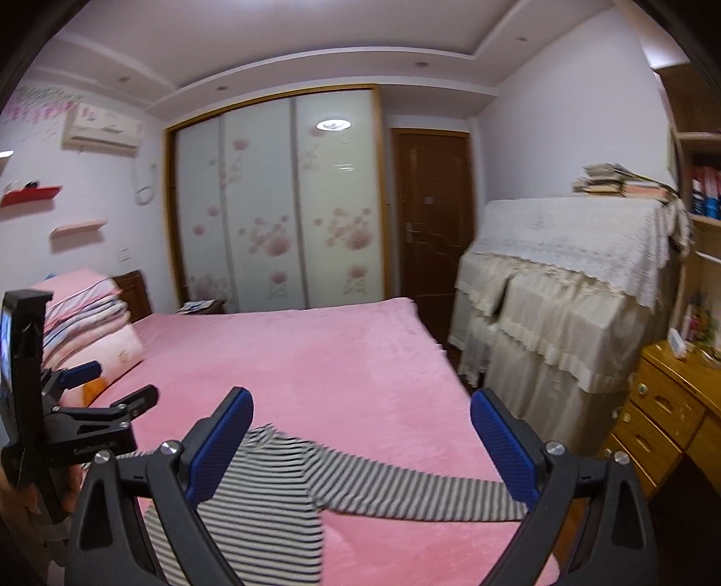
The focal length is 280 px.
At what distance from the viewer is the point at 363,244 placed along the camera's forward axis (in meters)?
2.349

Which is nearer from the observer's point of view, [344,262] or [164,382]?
[164,382]

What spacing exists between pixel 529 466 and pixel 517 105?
104.31 inches

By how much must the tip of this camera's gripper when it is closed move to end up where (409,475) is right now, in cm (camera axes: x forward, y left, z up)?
(39.8, -10.7, -33.0)

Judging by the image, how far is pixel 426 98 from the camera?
2.094 meters

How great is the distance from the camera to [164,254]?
219.3cm

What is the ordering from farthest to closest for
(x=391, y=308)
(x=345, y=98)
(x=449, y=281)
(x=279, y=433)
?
(x=449, y=281) → (x=345, y=98) → (x=391, y=308) → (x=279, y=433)

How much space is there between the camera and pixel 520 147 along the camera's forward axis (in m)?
1.720

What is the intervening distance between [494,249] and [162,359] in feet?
6.756

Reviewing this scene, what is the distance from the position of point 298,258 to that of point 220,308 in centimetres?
86.6

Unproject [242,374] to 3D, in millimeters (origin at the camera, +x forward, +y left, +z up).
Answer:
(1027, 482, -261)

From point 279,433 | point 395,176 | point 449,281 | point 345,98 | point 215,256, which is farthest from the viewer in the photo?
point 449,281

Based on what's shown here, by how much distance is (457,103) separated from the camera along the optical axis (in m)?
2.156

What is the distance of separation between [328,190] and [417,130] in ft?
4.462

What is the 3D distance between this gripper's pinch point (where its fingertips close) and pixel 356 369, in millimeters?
898

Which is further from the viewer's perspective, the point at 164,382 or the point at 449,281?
the point at 449,281

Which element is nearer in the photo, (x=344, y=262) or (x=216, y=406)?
(x=216, y=406)

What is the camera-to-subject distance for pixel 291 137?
202.6 centimetres

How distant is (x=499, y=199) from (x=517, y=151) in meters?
0.596

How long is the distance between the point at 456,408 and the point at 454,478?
10.22 inches

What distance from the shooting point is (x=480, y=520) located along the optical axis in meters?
0.385

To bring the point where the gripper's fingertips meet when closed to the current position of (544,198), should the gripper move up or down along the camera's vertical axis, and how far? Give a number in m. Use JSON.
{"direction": "up", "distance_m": 0.661}

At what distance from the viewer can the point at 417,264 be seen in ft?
9.952

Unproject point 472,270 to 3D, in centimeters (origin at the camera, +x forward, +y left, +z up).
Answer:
(183.3, -78.5, 28.5)

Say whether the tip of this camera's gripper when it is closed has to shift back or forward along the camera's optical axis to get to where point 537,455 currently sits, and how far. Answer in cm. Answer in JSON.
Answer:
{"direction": "back", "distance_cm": 5.8}

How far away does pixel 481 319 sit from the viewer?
1568 mm

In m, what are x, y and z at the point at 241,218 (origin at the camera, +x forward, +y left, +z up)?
(2.257, 1.094, 0.841)
